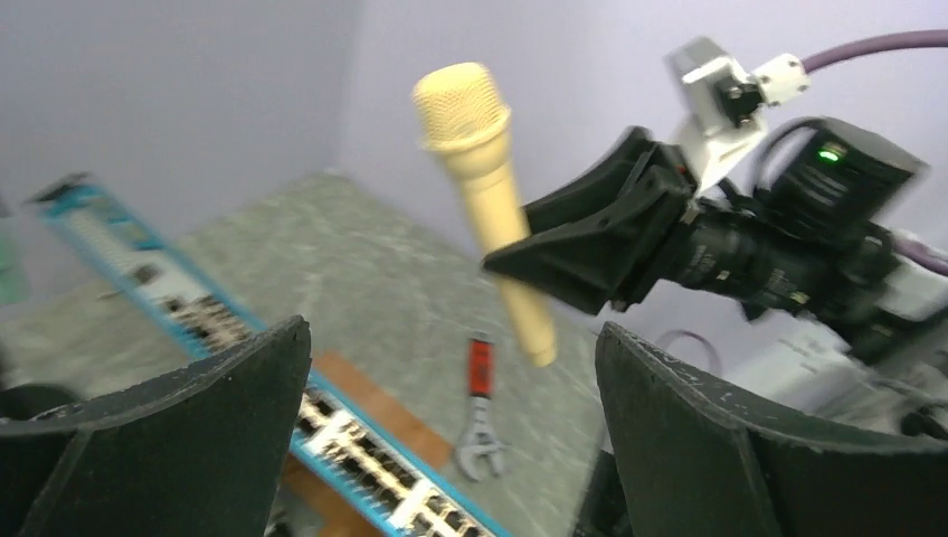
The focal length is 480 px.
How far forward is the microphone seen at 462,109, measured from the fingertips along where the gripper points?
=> 5.9 in
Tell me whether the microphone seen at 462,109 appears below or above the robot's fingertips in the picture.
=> Above
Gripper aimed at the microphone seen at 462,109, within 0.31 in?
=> No
